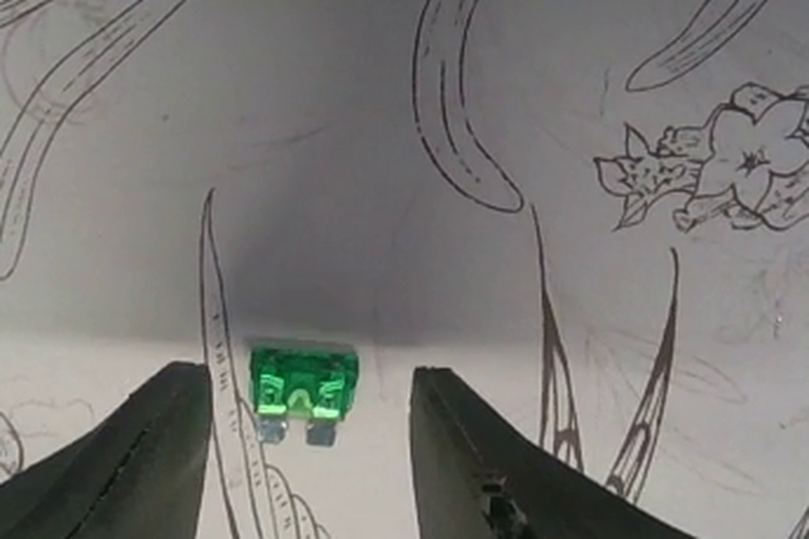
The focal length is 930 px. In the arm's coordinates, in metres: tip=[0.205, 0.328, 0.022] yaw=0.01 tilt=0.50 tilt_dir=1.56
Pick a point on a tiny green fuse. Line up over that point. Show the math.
Tiny green fuse: pixel (303, 383)
Going straight down, the gripper lands at: (291, 355)
Offset right in the picture ≈ 0.002 m
Offset up in the picture ≈ -0.005 m
Picture right, in the arm's axes = (cos(yaw), sin(yaw)) = (cos(0.01), sin(0.01)) = (1.000, 0.010)
Picture up, in the arm's axes = (-sin(yaw), cos(yaw)) = (-0.010, 1.000)
Move = offset right × picture right + offset up × picture up = 0.002 × (1.000, 0.010) + (-0.005) × (-0.010, 1.000) = (0.002, -0.005) m
New position = tip + move = (0.205, 0.328) + (0.002, -0.005) = (0.207, 0.323) m
Length of the move = √(0.002² + (-0.005)²) = 0.005 m
Lined up to begin with (within 0.02 m)? 0.005 < 0.02, so yes
